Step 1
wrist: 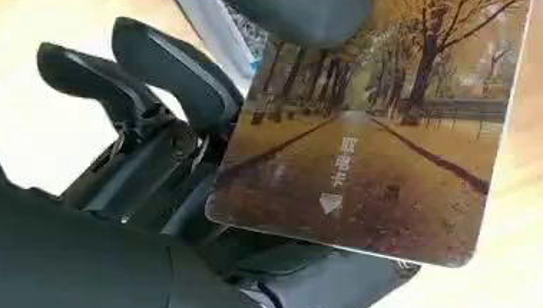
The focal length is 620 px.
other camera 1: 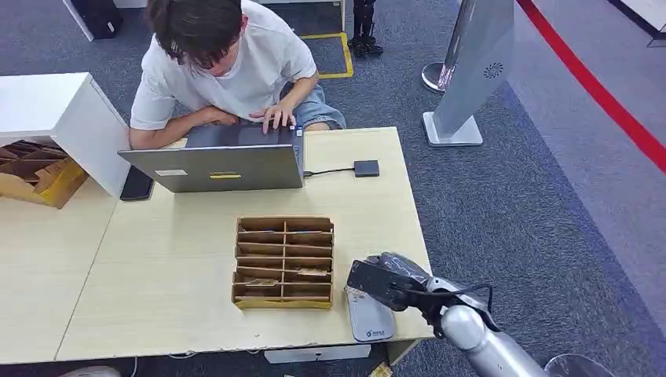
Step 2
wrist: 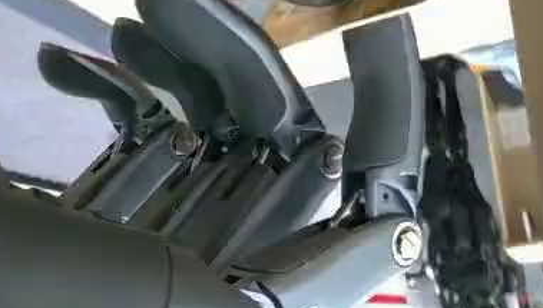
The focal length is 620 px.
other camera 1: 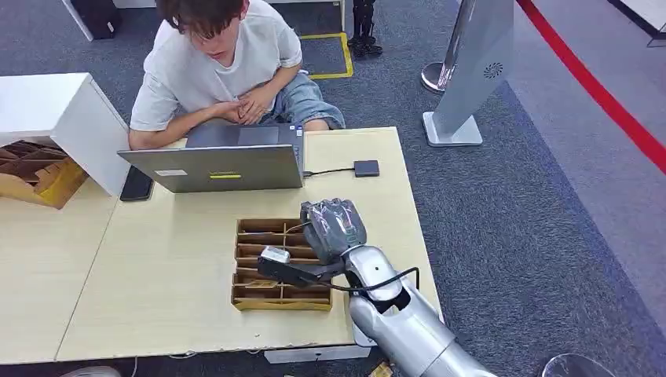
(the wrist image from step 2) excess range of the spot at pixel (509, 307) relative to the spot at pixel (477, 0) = 1636 mm
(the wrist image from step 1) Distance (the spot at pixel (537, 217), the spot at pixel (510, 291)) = 40 mm
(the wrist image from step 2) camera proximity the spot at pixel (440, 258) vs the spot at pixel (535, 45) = The spot at pixel (535, 45)
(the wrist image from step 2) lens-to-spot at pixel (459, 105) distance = 2376 mm
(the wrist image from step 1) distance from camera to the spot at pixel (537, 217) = 250 mm
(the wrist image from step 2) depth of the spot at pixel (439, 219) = 2102 mm
